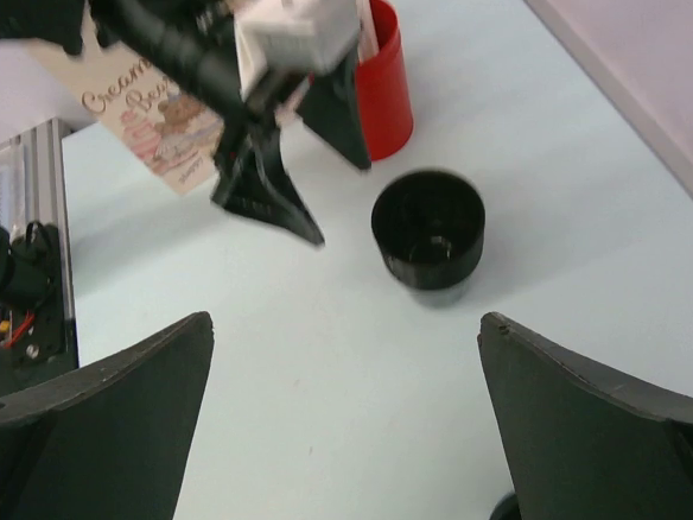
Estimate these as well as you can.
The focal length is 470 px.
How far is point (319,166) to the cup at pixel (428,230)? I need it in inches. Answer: That's roughly 8.1 in.
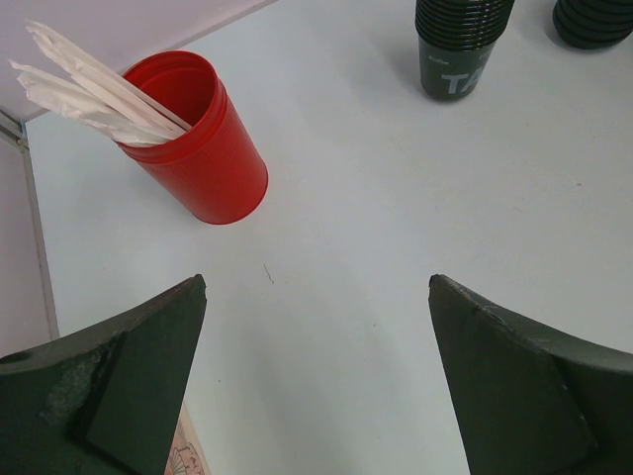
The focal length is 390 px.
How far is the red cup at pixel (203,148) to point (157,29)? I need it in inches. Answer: That's roughly 14.2 in.
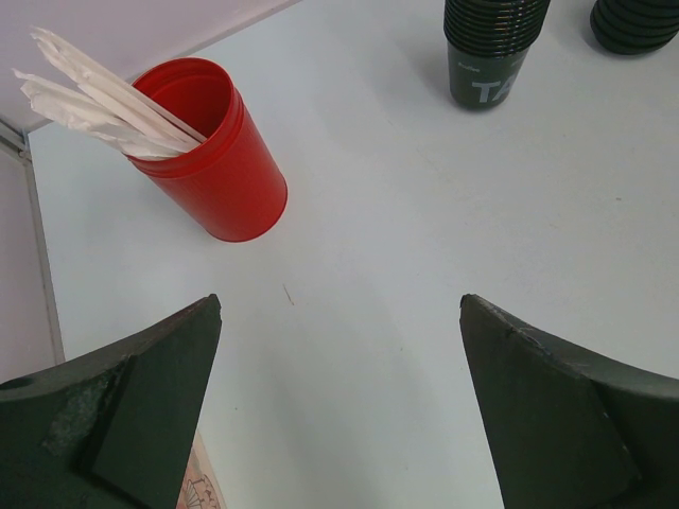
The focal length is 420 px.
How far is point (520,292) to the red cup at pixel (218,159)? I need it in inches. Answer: That's roughly 11.6 in.
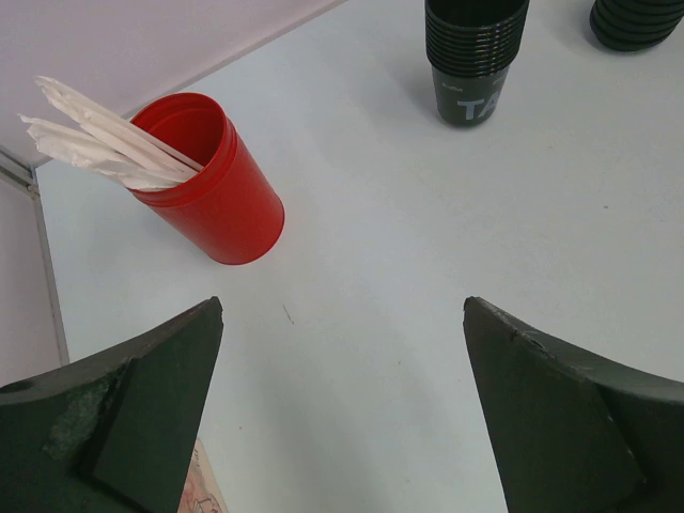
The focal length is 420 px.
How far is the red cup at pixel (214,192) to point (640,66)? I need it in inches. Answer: That's roughly 19.2 in.
